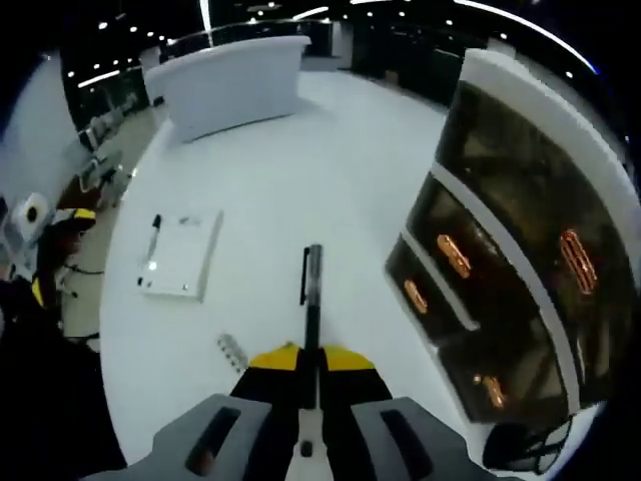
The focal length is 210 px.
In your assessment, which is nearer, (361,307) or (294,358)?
(294,358)

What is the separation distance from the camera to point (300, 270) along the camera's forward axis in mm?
240

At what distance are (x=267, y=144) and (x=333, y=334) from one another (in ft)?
1.301

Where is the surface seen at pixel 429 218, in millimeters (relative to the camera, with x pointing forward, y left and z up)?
(147, -88, 23)

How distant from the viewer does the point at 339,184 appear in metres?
0.331

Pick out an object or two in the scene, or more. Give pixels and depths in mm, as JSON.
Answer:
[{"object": "desk", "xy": [281, 200], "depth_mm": 306}, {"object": "tabletop", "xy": [290, 170], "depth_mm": 351}]

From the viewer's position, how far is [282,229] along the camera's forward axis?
273 mm

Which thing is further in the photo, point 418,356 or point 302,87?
point 302,87

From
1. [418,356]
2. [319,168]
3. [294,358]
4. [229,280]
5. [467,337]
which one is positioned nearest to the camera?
[294,358]

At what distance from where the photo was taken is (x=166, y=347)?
6.95 inches

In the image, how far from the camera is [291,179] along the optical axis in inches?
13.24

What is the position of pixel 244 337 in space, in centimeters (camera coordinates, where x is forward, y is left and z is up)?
(19.3, 7.1, -8.9)

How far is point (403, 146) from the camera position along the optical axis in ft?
1.417

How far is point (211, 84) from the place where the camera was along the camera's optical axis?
1.147ft

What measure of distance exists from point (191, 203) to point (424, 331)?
37.6 cm

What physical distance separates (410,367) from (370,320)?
0.068 meters

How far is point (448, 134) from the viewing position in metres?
0.103

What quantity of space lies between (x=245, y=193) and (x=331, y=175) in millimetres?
144
